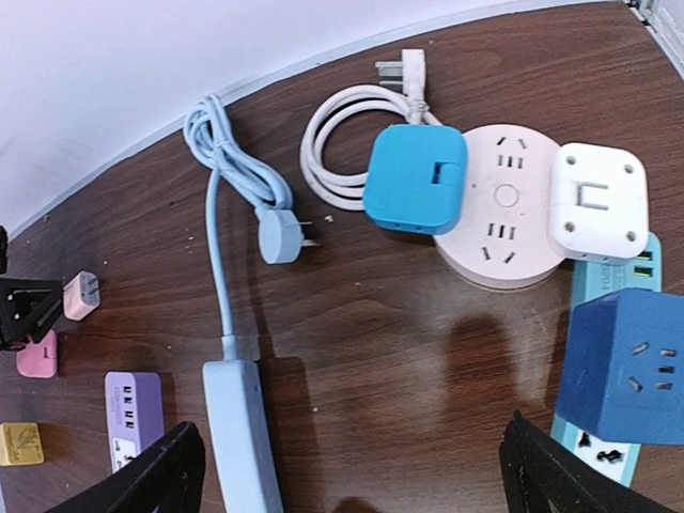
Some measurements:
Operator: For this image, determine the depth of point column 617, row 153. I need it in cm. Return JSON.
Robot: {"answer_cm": 16.0}
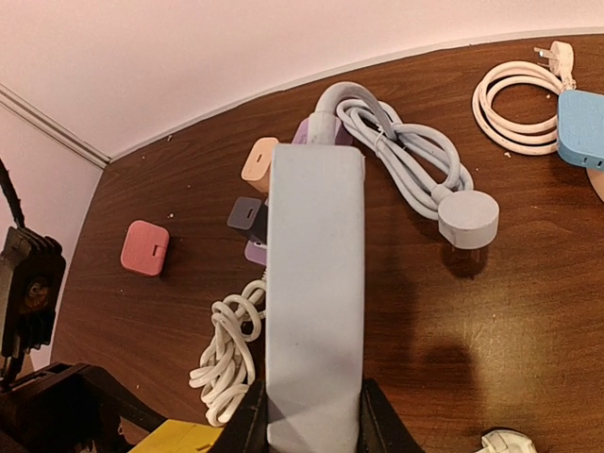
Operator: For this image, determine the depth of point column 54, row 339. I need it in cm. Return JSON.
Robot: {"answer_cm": 50.1}
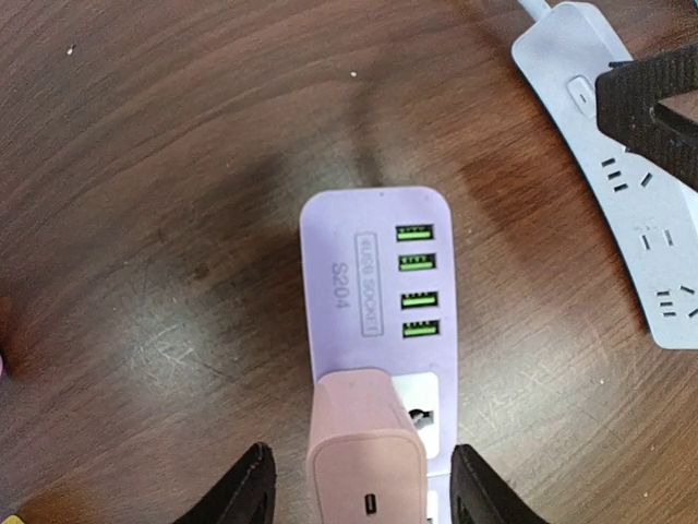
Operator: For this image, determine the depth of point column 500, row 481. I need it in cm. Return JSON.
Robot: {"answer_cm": 6.9}
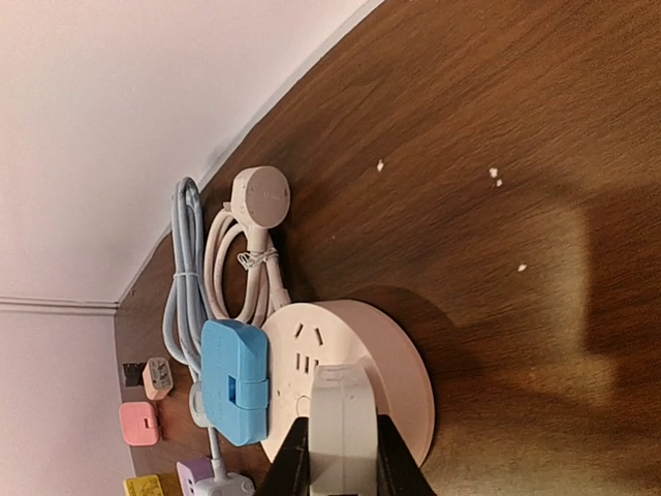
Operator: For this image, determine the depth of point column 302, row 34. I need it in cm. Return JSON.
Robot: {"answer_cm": 21.9}
